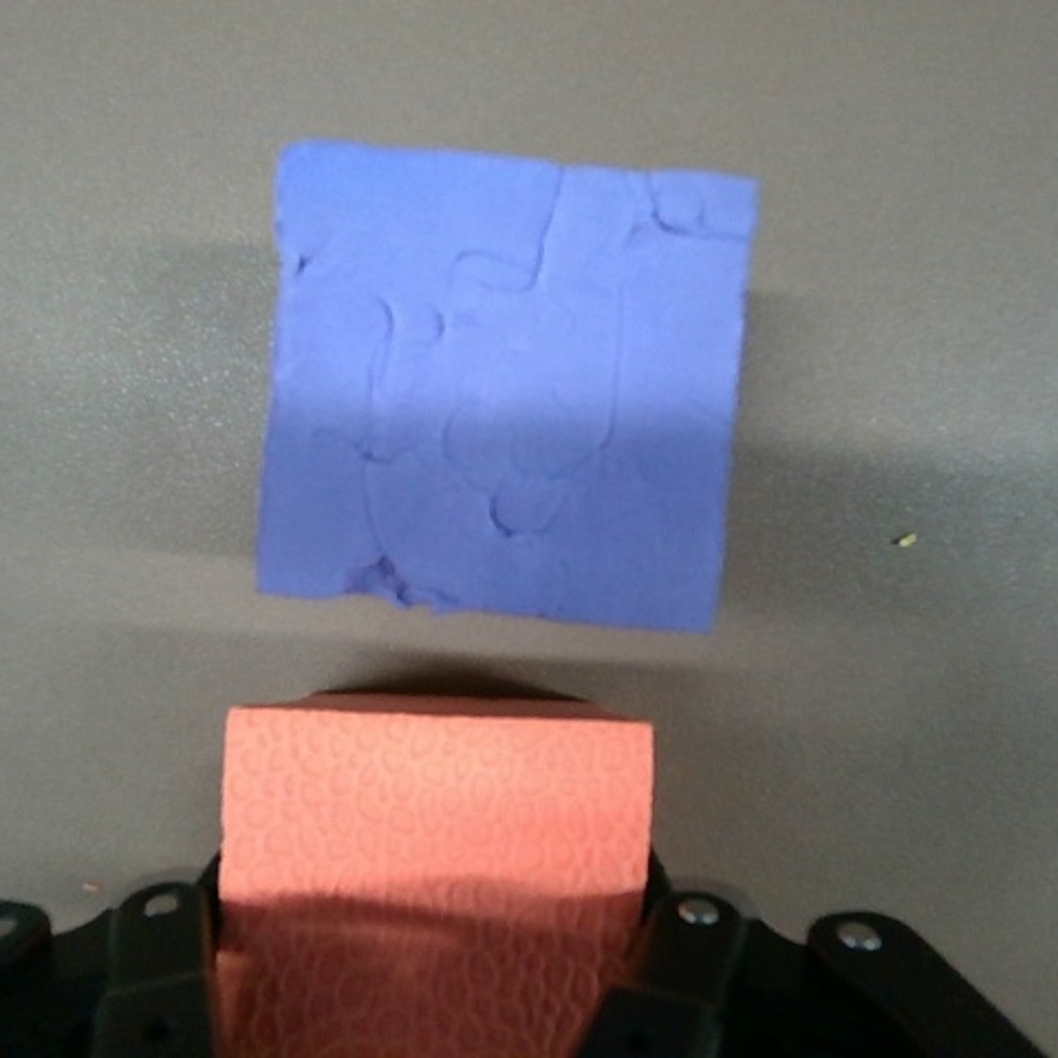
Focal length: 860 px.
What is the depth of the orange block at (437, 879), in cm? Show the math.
Real span ~ 6.0 cm
Edges: (221, 874), (644, 884)
Span in the image = sqrt((644 - 221)**2 + (884 - 874)**2) = 423 px
Depth = focal length * real span / span in the image = 860 * 6.0 / 423 = 12.2 cm
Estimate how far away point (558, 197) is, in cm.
10.8
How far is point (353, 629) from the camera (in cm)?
17.4
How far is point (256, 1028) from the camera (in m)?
0.11
